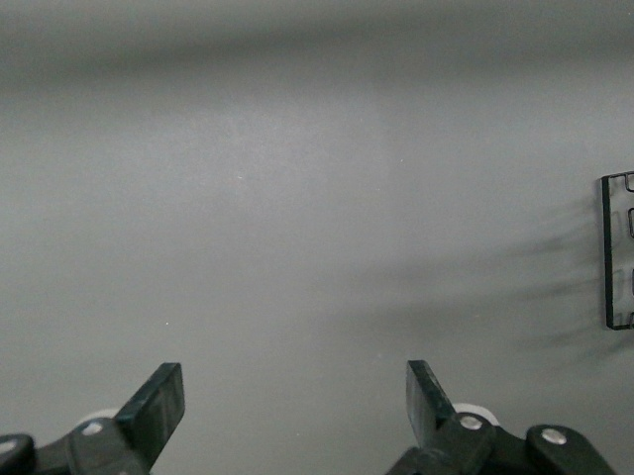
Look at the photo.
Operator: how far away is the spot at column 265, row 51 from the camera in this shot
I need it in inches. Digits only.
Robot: 21.0
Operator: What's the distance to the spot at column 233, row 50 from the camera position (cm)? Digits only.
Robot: 53.3
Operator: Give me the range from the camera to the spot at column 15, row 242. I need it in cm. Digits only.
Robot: 57.9
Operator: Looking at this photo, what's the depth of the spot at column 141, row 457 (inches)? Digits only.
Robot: 4.6
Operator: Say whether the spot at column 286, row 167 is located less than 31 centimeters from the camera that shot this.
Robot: nope
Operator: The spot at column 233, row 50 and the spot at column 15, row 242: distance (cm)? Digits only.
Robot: 43.8
